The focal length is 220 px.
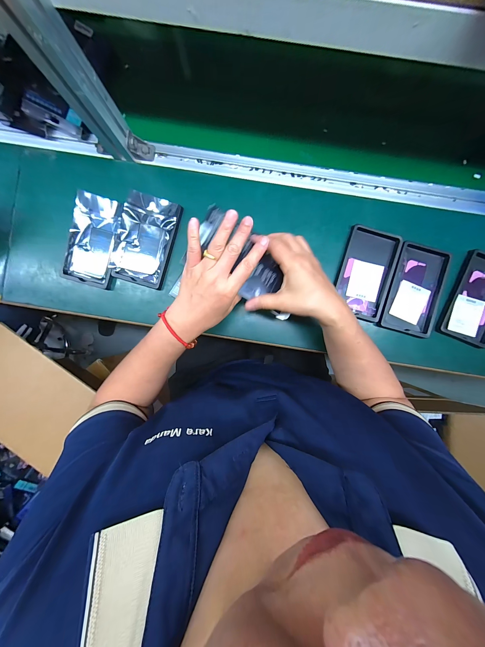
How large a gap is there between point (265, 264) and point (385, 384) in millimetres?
256

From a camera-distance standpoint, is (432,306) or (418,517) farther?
(432,306)

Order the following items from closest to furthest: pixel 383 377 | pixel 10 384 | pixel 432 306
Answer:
1. pixel 383 377
2. pixel 432 306
3. pixel 10 384

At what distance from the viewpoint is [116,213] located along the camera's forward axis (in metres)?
0.402

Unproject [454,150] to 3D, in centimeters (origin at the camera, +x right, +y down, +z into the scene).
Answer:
(40.2, -32.8, 41.5)

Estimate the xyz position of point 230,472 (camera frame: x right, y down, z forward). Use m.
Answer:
(-0.010, 0.126, 0.186)

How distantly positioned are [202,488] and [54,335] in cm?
128.5

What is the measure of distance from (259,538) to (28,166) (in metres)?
0.665

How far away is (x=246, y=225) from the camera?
0.278m

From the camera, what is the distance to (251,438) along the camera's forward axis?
0.210 metres

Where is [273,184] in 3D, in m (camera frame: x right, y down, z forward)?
(0.060, -0.265, 0.418)

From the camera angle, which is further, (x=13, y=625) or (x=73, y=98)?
(x=73, y=98)

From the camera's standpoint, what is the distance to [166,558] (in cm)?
13.8

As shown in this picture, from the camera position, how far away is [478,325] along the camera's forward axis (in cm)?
40.7

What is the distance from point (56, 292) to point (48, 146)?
0.270 metres

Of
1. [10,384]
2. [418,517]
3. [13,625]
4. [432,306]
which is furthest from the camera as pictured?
[10,384]

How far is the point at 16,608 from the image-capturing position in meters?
0.129

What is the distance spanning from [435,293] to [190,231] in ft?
1.456

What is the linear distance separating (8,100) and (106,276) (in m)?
0.338

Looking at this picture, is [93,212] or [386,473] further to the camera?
[93,212]

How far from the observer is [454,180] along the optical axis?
1.370ft

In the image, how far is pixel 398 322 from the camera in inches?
16.01

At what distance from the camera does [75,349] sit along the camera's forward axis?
109.2 centimetres
